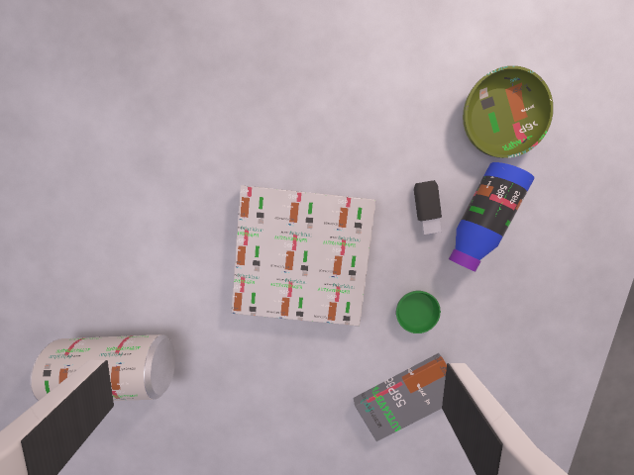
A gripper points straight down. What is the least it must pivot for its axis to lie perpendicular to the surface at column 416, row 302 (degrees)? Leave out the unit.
0
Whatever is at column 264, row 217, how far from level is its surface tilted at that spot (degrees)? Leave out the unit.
0
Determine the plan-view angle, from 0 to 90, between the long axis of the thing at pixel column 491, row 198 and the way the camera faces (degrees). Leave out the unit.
27
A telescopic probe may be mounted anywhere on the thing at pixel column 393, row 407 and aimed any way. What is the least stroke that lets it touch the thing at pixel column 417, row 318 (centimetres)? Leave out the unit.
3.8
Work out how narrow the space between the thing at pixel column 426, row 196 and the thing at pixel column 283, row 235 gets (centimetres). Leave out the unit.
4.6
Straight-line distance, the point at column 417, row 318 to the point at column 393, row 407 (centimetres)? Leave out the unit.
10.9
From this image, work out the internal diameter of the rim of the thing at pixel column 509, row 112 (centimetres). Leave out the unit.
8.4
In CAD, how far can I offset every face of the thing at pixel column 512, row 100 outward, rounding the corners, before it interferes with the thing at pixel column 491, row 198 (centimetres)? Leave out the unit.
0.6
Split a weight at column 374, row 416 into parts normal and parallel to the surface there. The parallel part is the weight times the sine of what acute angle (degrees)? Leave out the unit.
0
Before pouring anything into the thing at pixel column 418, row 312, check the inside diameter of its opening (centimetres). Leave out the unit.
4.7
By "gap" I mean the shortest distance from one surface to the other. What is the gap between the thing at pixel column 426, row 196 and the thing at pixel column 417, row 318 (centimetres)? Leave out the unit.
6.4
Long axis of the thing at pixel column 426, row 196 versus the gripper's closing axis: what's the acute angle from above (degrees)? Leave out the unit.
79
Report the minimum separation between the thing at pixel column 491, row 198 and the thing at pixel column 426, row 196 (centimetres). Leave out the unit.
1.4
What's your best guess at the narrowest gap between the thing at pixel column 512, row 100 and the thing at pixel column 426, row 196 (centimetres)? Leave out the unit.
5.1
